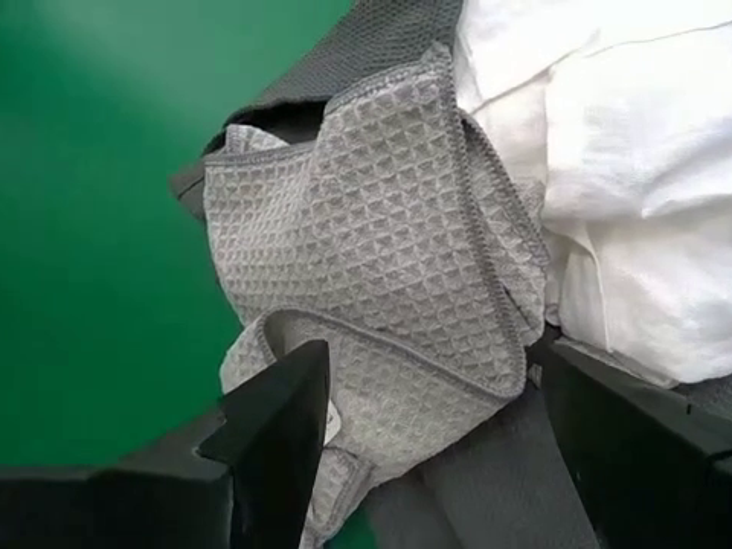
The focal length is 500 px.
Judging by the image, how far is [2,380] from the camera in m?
0.330

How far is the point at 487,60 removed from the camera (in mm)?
204

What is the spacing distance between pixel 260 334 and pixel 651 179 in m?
0.158

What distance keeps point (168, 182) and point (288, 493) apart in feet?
0.843

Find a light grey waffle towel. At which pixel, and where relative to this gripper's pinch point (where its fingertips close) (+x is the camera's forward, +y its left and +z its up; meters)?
(372, 215), offset (0.075, 0.014, 0.041)

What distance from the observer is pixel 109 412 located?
294 mm

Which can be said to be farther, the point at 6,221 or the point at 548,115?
the point at 6,221

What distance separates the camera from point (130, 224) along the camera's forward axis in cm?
32.4

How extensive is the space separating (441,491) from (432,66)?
0.172 metres

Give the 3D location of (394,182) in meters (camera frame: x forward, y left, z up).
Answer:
(0.180, -0.011, 0.033)

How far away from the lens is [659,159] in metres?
0.157

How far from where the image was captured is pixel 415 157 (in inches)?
6.92

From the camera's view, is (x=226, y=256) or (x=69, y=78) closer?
(x=226, y=256)

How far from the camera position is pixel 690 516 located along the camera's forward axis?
60 millimetres

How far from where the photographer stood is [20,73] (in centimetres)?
40.5

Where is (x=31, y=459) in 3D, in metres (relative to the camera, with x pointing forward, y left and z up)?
(0.306, 0.202, -0.112)

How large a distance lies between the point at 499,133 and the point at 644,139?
0.176ft

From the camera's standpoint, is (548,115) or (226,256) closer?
(548,115)
